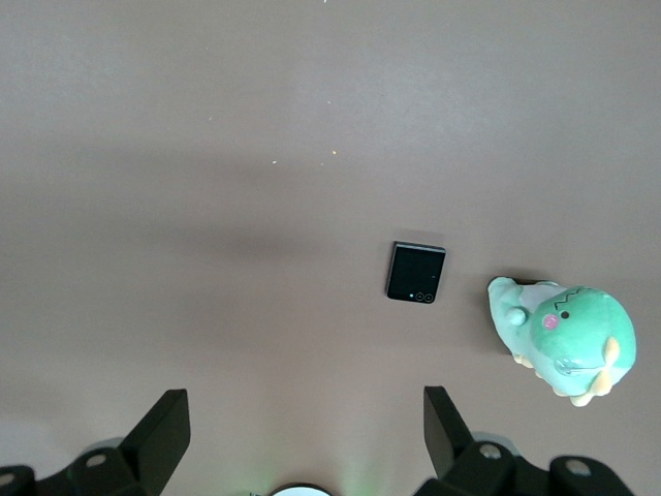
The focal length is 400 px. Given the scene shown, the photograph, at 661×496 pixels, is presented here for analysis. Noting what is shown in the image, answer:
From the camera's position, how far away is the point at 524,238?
561 millimetres

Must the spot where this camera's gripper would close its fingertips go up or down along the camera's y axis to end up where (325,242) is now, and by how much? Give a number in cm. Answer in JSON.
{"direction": "up", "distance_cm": 7.0}

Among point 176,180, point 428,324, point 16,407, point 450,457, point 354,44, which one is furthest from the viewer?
point 16,407

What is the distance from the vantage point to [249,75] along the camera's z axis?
0.501 metres

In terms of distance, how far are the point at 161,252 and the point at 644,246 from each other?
0.689 meters

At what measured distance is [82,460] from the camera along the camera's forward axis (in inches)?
4.07

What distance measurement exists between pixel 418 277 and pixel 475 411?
257 mm

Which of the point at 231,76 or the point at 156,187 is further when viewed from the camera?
the point at 156,187

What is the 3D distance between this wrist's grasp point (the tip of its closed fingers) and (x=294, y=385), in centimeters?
49.2

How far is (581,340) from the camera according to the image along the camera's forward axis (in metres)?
0.419

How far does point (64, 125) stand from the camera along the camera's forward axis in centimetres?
51.8

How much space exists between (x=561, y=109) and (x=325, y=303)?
409mm

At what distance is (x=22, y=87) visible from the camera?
505 millimetres

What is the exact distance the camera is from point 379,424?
649mm

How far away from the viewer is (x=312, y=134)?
0.522m

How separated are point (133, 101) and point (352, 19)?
11.64 inches

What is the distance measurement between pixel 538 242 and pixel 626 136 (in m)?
0.173

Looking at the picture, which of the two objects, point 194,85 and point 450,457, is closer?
point 450,457

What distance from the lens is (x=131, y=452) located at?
0.372ft

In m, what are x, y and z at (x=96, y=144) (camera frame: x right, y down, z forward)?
(-0.313, -0.140, 0.525)

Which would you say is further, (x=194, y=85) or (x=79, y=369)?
(x=79, y=369)

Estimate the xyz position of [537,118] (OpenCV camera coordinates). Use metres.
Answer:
(0.266, -0.171, 0.515)

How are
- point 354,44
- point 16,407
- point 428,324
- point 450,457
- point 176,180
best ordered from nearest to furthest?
point 450,457 < point 354,44 < point 176,180 < point 428,324 < point 16,407

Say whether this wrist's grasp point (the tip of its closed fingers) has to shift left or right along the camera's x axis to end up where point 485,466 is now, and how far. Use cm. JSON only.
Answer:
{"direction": "right", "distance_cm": 4.9}

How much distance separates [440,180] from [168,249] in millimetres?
390

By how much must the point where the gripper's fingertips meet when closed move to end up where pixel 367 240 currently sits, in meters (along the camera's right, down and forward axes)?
(0.059, -0.073, 0.398)

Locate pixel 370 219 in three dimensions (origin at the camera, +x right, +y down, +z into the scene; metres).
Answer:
(0.051, -0.042, 0.554)
